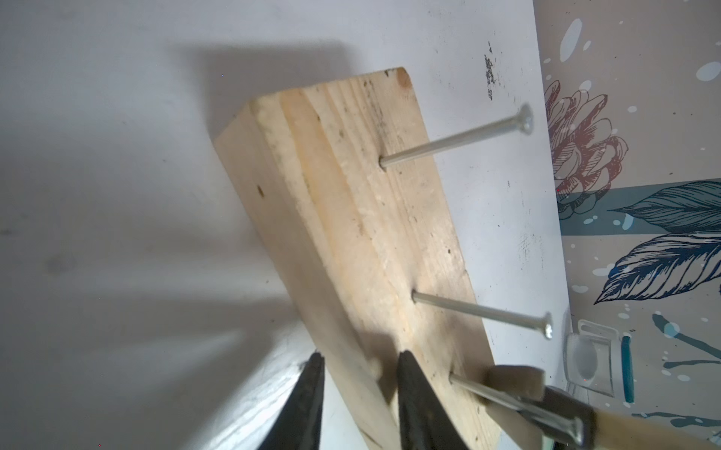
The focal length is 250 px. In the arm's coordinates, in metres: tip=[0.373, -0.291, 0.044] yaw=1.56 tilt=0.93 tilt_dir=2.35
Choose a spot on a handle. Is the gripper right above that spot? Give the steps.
Handle: pixel (622, 433)
Where the gripper would land: (359, 363)
Offset right in the image ≈ 0.092 m
Offset up in the image ≈ -0.033 m
Image right, in the arm's axes = (cos(yaw), sin(yaw)) = (cos(1.56), sin(1.56)) = (0.011, 1.000)
Image up, in the arm's axes = (-sin(yaw), cos(yaw)) = (-1.000, 0.011)
Move = offset right × image right + offset up × image up = 0.092 × (0.011, 1.000) + (-0.033) × (-1.000, 0.011) = (0.034, 0.092) m
Goal = tip + move = (0.373, -0.291) + (0.034, 0.092) = (0.407, -0.199) m
Length of the move = √(0.034² + 0.092²) = 0.098 m
Lined up (within 0.02 m)? 0.098 ≥ 0.02, so no
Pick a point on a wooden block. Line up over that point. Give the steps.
Wooden block: pixel (354, 225)
Where the gripper would land: (359, 363)
Offset right in the image ≈ -0.011 m
Offset up in the image ≈ 0.047 m
Image right, in the arm's axes = (cos(yaw), sin(yaw)) = (cos(1.56), sin(1.56)) = (0.011, 1.000)
Image up, in the arm's axes = (-sin(yaw), cos(yaw)) = (-1.000, 0.011)
Move = offset right × image right + offset up × image up = -0.011 × (0.011, 1.000) + 0.047 × (-1.000, 0.011) = (-0.047, -0.010) m
Goal = tip + move = (0.373, -0.291) + (-0.047, -0.010) = (0.326, -0.301) m
Length of the move = √((-0.047)² + (-0.010)²) = 0.048 m
Lined up before moving (within 0.02 m)? 0.048 ≥ 0.02, so no
